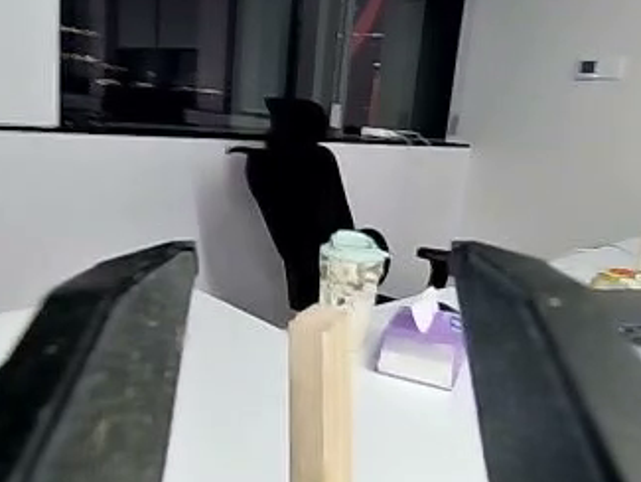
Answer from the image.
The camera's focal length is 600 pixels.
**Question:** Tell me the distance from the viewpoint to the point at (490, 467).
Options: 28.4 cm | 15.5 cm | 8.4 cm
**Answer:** 8.4 cm

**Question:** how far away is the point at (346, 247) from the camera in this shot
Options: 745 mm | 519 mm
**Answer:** 745 mm

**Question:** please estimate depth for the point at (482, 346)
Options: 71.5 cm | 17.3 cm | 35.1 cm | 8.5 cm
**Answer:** 8.5 cm

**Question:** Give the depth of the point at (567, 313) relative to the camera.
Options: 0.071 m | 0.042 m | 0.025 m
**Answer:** 0.071 m

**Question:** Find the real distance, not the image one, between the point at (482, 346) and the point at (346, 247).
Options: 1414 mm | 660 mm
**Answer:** 660 mm

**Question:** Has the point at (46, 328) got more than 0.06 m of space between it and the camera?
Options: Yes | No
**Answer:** Yes

